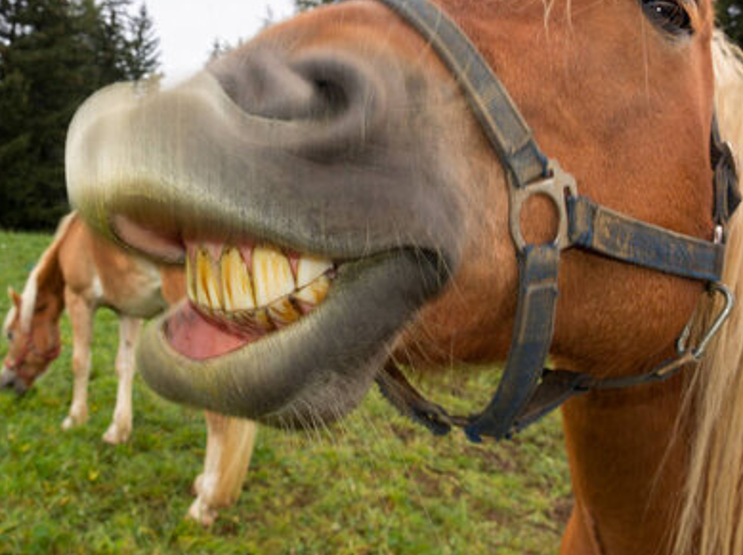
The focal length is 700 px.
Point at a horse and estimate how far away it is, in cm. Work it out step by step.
Pixel: (132, 302)
Endpoints: (41, 256), (235, 500)
Size in the image = √((235 - 41)² + (500 - 256)²) = 312 px
True size ≈ 150.0 cm
Depth = focal length × true size / size in the image = 700 × 150.0 / 312 = 336.5 cm
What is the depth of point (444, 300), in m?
0.89
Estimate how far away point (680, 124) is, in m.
1.02
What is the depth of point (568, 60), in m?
0.98
